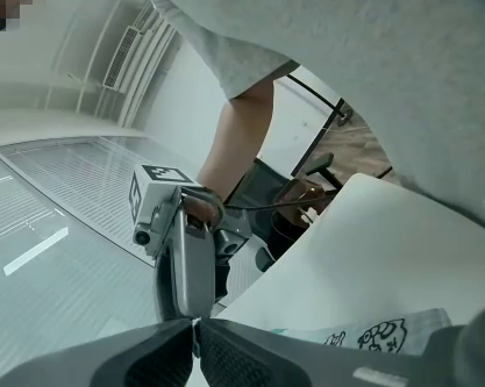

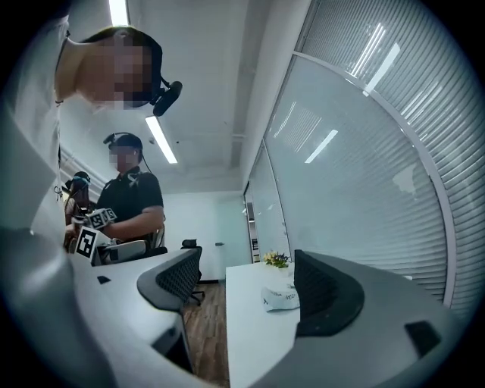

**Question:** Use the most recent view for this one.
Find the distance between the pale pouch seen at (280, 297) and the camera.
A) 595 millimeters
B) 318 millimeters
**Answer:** B) 318 millimeters

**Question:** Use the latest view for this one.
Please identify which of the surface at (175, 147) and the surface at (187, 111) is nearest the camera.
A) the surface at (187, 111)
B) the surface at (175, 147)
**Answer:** A) the surface at (187, 111)

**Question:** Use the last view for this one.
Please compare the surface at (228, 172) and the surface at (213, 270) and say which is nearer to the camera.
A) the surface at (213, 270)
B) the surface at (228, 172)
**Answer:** A) the surface at (213, 270)

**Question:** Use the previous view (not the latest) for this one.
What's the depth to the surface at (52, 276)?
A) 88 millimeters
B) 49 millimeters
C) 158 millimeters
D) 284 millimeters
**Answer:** D) 284 millimeters

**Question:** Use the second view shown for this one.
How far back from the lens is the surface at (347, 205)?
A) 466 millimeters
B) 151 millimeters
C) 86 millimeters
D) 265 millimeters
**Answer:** A) 466 millimeters

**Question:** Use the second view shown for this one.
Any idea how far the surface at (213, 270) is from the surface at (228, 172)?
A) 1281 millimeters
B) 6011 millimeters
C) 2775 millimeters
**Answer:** C) 2775 millimeters

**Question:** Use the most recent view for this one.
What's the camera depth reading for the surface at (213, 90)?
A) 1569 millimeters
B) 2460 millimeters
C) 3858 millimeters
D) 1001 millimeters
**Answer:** A) 1569 millimeters

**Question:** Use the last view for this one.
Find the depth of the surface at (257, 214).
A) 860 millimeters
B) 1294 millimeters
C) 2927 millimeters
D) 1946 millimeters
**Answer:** D) 1946 millimeters

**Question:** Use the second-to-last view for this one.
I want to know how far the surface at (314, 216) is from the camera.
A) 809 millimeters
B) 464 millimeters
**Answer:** A) 809 millimeters

